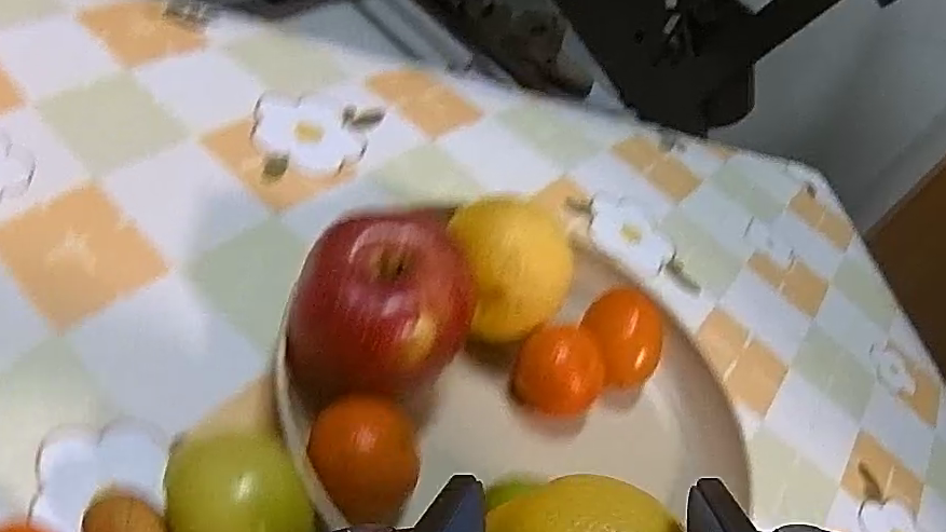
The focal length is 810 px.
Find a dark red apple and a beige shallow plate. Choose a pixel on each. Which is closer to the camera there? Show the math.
Dark red apple: pixel (381, 310), depth ≈ 24.1 cm
Beige shallow plate: pixel (662, 436), depth ≈ 34.6 cm
Depths: 24.1 < 34.6
Answer: dark red apple
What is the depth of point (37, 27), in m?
0.300
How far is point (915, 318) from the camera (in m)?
0.881
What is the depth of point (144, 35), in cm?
33.8
